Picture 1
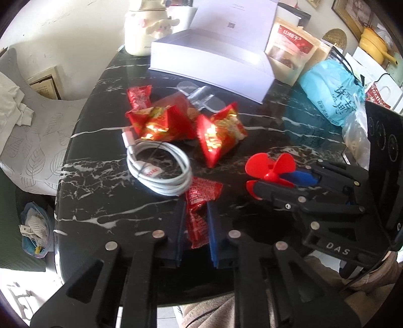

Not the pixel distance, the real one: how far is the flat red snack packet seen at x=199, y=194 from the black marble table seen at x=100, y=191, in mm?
91
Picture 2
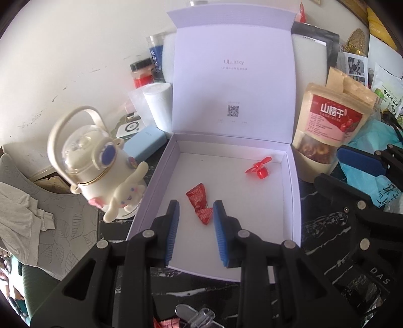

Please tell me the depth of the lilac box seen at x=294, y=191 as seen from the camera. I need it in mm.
190
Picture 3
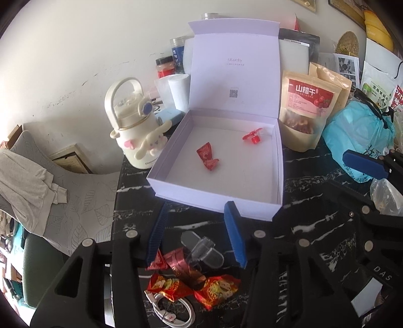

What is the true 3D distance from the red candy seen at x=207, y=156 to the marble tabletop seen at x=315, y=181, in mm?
238
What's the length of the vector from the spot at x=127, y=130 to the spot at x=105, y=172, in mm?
701
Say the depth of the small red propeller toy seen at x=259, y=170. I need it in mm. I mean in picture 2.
249
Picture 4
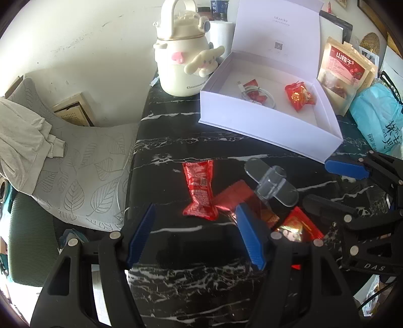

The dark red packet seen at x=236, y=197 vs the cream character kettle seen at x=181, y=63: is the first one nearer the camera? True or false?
True.
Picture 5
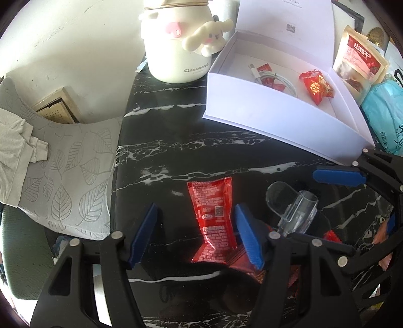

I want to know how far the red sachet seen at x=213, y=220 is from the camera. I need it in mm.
107
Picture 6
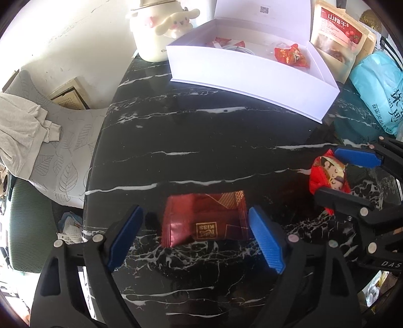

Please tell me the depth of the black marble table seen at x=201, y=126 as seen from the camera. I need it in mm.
156
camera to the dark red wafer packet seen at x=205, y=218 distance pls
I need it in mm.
103
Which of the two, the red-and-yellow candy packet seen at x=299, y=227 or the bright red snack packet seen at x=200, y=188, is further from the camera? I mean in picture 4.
bright red snack packet
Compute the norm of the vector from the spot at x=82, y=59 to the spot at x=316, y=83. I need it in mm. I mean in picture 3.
717
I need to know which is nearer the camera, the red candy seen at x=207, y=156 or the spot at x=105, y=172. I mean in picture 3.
red candy seen at x=207, y=156
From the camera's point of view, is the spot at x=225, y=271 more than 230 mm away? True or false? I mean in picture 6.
False.
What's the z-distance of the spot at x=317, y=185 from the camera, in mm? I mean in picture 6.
96
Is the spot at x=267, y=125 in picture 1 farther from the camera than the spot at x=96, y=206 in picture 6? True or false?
True.
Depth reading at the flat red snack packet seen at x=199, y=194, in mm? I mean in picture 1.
129
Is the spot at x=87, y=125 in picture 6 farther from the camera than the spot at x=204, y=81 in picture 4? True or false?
True.
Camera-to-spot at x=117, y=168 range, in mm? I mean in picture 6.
143
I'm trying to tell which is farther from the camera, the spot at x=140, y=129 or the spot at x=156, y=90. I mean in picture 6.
spot at x=156, y=90
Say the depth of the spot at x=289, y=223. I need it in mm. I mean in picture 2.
178
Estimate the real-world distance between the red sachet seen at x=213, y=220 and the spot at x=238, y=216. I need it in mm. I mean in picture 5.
18
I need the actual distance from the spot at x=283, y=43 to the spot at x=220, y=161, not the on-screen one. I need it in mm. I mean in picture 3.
335
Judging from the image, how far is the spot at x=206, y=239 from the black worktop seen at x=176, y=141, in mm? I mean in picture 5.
95
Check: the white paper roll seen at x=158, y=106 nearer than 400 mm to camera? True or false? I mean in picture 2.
True.
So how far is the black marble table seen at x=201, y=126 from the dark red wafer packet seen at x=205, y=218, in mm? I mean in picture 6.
93
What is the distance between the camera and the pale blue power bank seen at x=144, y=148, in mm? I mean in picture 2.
310
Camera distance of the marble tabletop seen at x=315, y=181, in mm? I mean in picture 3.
251
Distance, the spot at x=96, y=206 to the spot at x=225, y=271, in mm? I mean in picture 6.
131
